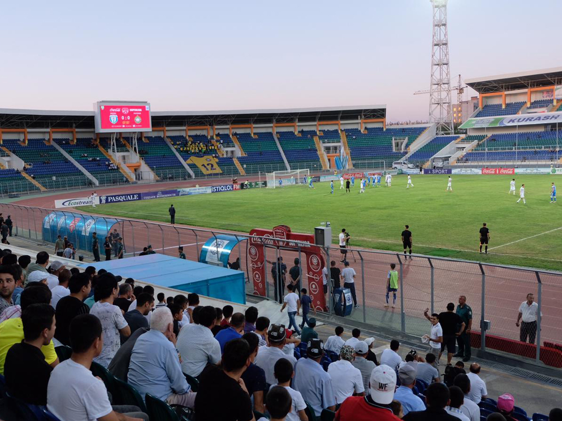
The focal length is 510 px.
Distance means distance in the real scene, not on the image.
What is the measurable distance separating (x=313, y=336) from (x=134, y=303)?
3.49m

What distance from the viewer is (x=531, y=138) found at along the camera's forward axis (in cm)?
8050

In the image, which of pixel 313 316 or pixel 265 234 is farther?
pixel 265 234

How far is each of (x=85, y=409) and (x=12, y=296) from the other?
5.13 meters

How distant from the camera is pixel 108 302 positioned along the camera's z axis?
22.2ft

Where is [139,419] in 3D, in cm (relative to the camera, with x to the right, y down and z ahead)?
(-128, 189, 463)

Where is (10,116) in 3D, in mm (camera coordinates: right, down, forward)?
(-36535, -12781, 69054)

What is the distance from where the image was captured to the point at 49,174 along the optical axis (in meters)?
67.6

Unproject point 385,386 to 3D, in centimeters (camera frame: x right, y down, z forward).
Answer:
(84, 142, 416)

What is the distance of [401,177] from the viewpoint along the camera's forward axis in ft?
245

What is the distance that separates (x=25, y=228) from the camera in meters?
36.0

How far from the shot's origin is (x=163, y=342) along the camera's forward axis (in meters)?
5.38

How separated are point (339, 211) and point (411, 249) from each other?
15380 mm

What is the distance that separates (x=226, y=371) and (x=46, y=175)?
7008 centimetres

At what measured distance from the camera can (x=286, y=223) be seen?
3332cm

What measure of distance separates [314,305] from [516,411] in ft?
29.7

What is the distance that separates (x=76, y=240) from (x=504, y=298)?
20.8 m

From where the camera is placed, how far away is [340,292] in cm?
1491

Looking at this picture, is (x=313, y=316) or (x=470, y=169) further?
(x=470, y=169)

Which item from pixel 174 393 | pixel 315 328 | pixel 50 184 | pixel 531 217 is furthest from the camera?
pixel 50 184

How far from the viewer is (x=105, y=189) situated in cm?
6646

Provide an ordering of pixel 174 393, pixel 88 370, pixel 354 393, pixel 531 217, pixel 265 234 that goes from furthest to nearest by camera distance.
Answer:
1. pixel 531 217
2. pixel 265 234
3. pixel 354 393
4. pixel 174 393
5. pixel 88 370

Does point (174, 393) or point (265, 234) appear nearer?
point (174, 393)
